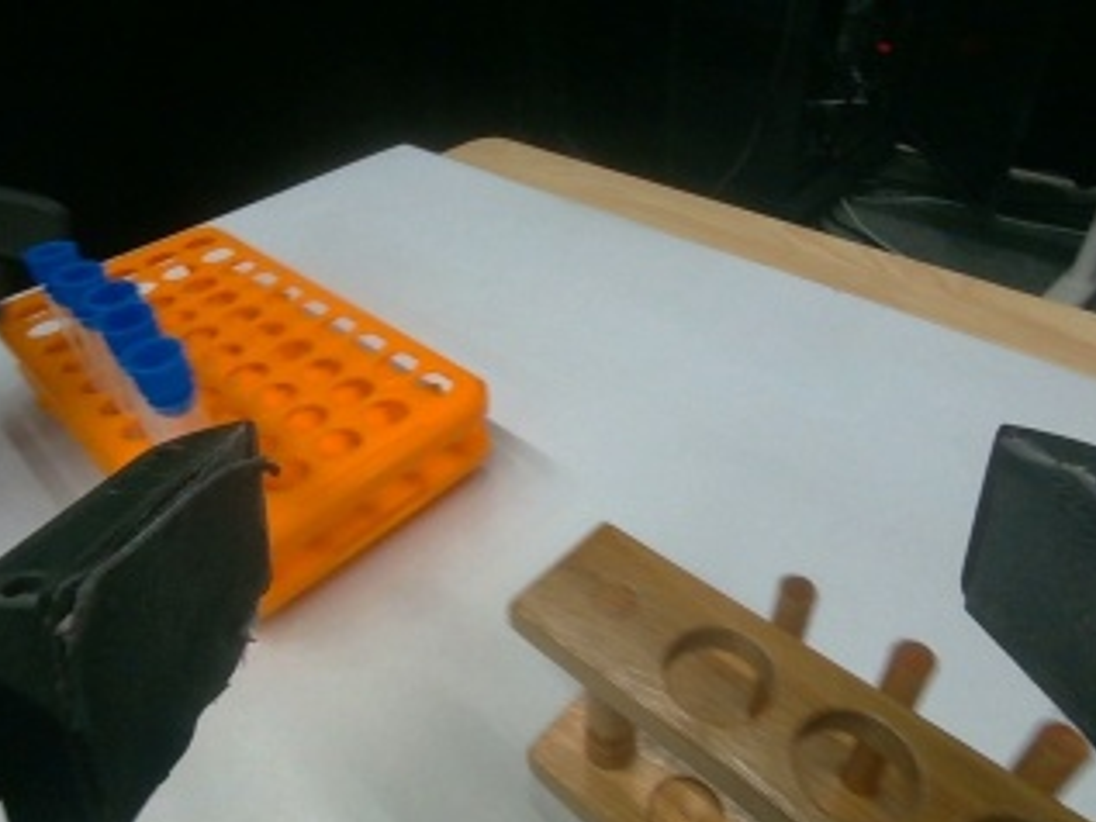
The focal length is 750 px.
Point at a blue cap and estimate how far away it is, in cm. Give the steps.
Location: (153, 360)
Opposite edges: (145, 343), (187, 406)
Apparent span = √((187 − 145)² + (406 − 343)²) = 76 px
Actual span ≈ 2.1 cm
Depth = focal length × actual span / apparent span = 750 × 2.1 / 76 = 20.7 cm
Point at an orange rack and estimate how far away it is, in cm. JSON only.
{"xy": [364, 405], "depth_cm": 29.2}
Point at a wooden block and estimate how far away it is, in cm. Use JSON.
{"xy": [755, 716], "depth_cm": 14.6}
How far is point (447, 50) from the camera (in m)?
1.48
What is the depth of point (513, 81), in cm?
155.4
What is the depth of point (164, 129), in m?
1.07
